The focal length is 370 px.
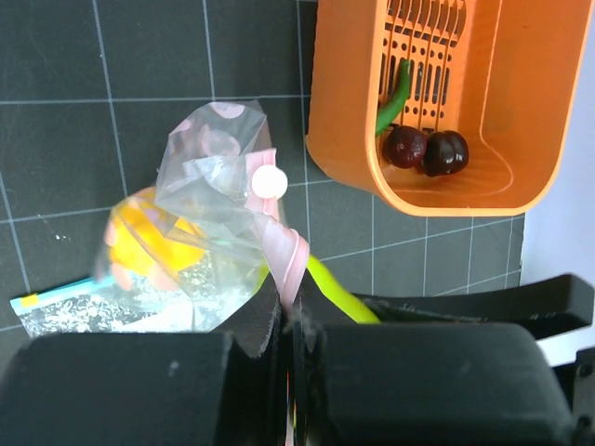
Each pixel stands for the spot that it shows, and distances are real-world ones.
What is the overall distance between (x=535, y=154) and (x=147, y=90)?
0.448m

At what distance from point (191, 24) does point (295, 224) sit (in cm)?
25.4

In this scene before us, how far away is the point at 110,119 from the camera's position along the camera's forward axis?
14.27 inches

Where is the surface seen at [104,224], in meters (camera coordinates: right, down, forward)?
(-0.203, -0.001, 0.380)

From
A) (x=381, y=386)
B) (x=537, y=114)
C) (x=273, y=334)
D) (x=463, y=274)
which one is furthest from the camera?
(x=463, y=274)

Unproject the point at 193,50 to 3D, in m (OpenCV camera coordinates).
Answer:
(-0.110, -0.184, 0.382)

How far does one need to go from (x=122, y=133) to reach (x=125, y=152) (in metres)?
0.020

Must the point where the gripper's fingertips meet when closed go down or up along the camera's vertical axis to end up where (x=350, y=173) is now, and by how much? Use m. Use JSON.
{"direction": "up", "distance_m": 0.070}

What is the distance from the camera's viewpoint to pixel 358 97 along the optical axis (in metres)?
0.314

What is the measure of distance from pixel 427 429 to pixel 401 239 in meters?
0.551

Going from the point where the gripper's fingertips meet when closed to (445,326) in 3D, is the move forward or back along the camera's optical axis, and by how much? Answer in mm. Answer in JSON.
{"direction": "back", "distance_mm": 114}

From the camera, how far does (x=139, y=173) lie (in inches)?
15.14

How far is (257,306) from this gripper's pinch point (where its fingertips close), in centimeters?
5.2

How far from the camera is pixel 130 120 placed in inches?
14.59

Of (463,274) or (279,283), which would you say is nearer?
(279,283)

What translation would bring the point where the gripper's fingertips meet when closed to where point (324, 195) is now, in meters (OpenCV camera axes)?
(0.039, -0.057, 0.337)

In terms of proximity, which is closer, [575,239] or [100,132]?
[100,132]

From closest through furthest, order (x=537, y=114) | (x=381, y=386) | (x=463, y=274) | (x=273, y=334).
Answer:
1. (x=381, y=386)
2. (x=273, y=334)
3. (x=537, y=114)
4. (x=463, y=274)

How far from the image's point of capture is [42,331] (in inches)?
14.69

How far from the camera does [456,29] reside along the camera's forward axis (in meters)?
0.501

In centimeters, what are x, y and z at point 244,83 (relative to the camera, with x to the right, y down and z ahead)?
(-6.0, -16.0, 41.2)

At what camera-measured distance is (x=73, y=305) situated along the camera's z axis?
38.1 cm

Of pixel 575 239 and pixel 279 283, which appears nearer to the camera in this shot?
pixel 279 283

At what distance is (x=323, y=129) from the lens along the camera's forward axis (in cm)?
39.3

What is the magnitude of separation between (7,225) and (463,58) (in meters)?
0.590

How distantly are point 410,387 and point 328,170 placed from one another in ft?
1.305

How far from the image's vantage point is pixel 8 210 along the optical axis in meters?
0.342
